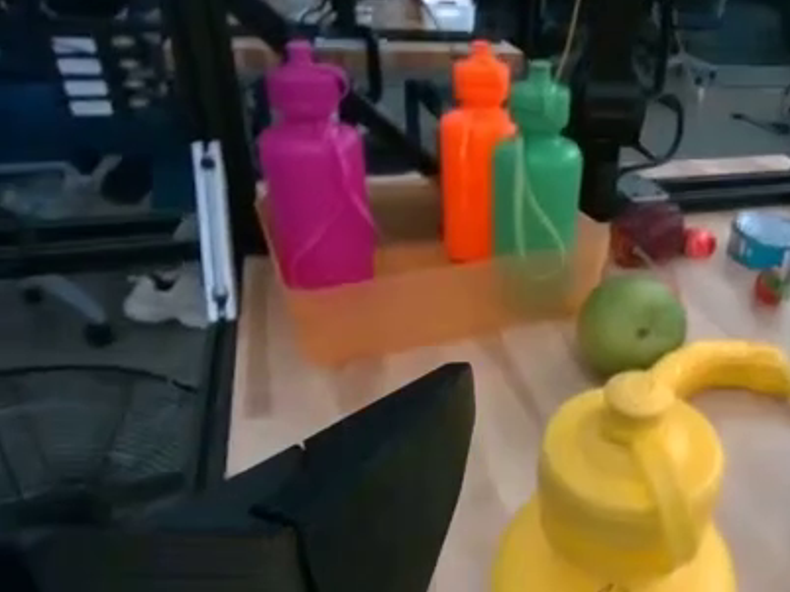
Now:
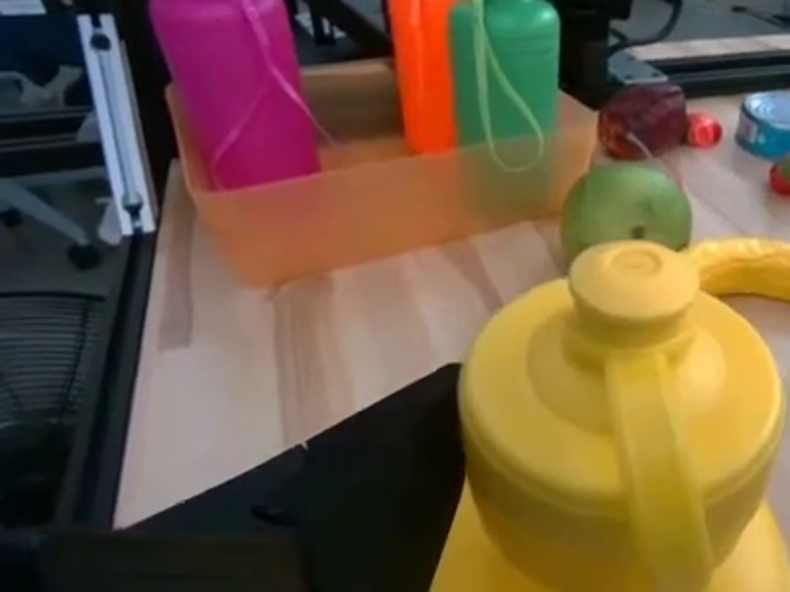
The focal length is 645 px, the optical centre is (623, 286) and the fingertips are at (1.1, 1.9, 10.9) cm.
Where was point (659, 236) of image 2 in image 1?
[659, 338]
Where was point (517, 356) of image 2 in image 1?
[571, 433]
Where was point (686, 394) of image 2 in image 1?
[674, 458]
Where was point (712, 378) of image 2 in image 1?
[683, 449]
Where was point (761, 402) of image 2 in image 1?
[709, 461]
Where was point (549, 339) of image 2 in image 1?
[590, 424]
